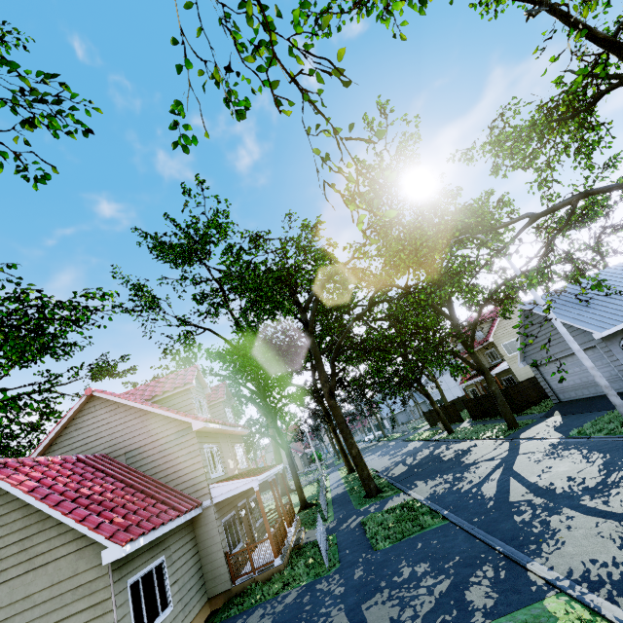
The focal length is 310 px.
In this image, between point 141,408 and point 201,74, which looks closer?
point 201,74

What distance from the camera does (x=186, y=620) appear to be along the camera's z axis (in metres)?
9.62

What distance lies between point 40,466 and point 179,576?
18.3 feet

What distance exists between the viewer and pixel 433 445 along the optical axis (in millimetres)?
27938

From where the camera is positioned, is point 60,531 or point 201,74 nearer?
point 201,74

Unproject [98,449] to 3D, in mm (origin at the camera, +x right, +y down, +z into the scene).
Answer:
(-9106, 5897, 13336)

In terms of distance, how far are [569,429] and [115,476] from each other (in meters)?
19.7

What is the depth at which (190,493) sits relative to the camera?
12562 mm

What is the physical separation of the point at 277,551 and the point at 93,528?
7.35 m

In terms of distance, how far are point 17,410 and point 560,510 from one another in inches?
529

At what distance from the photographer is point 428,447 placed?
28016 millimetres

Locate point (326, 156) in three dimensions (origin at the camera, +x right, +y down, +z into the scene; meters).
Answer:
(0.23, -2.33, 4.68)

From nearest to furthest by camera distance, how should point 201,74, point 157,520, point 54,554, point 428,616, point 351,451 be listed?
point 201,74
point 428,616
point 54,554
point 157,520
point 351,451

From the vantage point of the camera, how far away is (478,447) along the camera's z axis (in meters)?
19.6

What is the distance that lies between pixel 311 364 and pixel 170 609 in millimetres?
27469

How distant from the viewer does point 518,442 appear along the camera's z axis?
16812 mm

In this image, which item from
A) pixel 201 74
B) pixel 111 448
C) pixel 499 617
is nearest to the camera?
pixel 201 74

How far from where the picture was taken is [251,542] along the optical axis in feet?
50.2

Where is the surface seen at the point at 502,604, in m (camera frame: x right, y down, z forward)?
(3.58, 5.47, 5.82)

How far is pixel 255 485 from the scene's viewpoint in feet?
41.5

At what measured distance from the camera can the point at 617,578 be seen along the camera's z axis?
5.37 meters

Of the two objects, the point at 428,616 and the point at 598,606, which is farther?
the point at 428,616

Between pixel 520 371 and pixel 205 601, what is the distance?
103 ft
